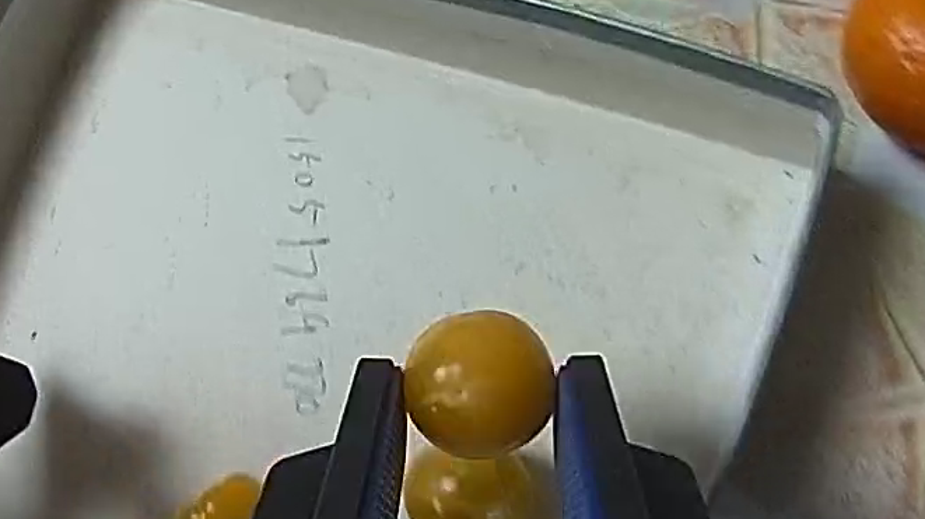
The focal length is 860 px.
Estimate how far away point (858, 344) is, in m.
0.153
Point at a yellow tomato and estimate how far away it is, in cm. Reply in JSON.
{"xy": [476, 374], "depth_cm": 11.5}
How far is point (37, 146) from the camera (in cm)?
22.9
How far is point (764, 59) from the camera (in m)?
0.175
